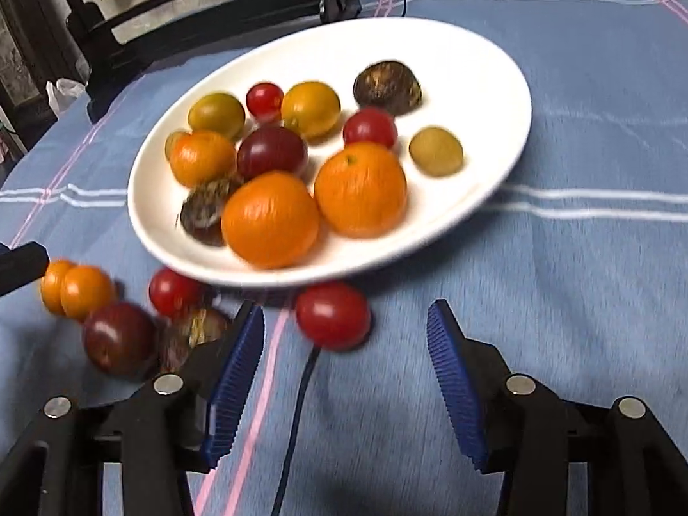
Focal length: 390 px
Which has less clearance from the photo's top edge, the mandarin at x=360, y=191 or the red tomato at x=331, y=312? the mandarin
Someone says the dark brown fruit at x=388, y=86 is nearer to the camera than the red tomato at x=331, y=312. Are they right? no
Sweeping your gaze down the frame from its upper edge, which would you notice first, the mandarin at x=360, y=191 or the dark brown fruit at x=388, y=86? the dark brown fruit
